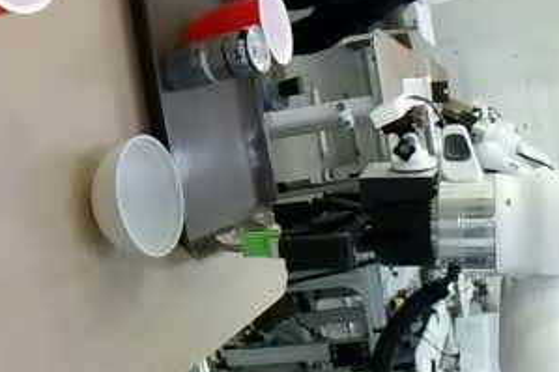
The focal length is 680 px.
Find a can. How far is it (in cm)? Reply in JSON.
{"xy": [240, 53], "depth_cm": 71.6}
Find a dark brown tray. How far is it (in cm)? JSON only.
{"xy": [212, 126], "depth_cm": 82.3}
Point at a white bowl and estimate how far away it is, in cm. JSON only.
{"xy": [137, 182], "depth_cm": 64.4}
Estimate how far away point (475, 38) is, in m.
4.25
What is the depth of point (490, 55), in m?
4.25
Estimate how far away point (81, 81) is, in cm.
65.6
